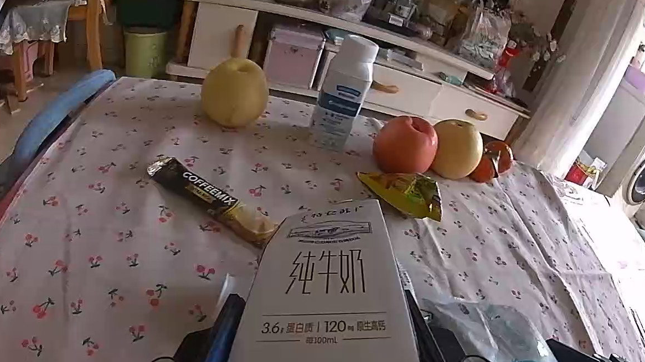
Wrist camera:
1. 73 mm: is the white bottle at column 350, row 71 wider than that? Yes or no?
no
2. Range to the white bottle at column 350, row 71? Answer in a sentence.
That's 342 mm.
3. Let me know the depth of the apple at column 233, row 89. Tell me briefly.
Somewhere near 347 mm.
